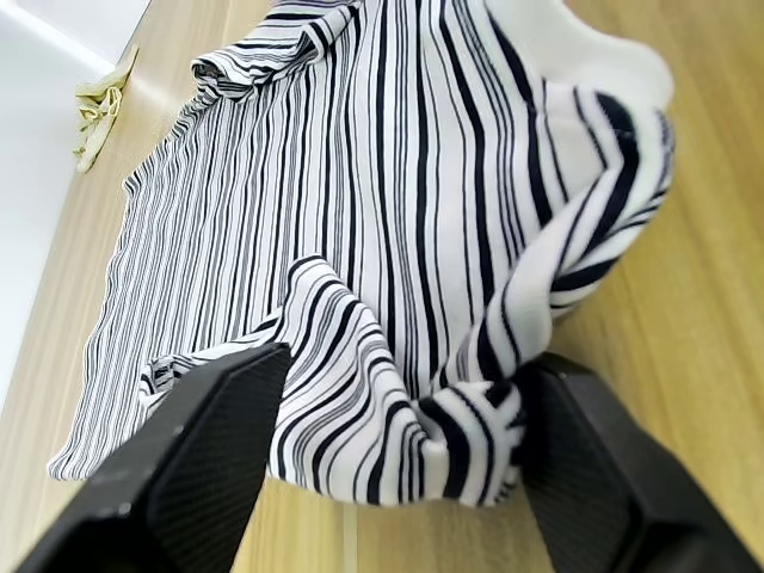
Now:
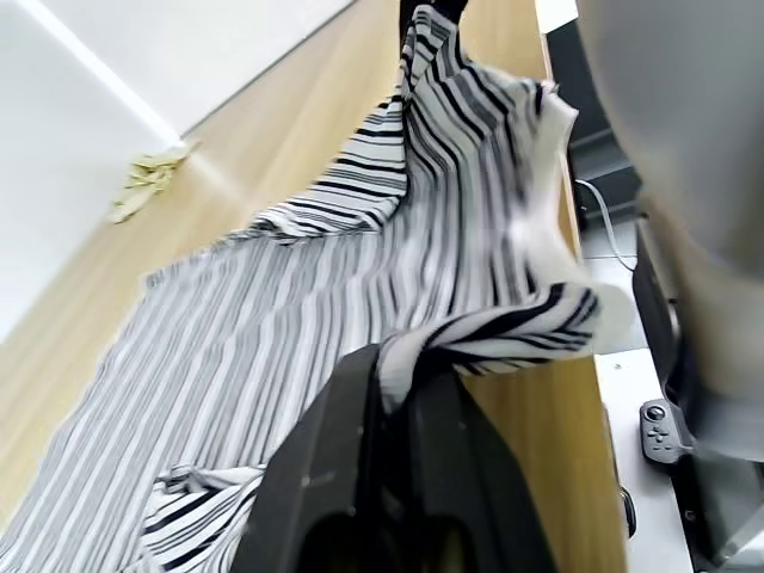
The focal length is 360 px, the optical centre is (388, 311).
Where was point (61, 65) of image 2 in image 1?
out of view
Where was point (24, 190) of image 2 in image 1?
out of view
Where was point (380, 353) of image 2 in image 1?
moved
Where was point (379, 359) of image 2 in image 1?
moved
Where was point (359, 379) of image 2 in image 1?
on the gripper
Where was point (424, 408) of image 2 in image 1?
on the gripper
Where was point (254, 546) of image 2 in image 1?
on the gripper
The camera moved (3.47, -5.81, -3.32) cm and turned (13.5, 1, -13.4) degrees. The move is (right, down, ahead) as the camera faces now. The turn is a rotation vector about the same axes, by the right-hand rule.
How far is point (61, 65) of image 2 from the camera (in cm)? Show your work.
Match in image 1: out of view, so can't triangulate
Depth by eye ≈ 73.9 cm
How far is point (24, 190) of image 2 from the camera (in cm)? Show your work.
Match in image 1: out of view, so can't triangulate
Depth by eye ≈ 66.1 cm
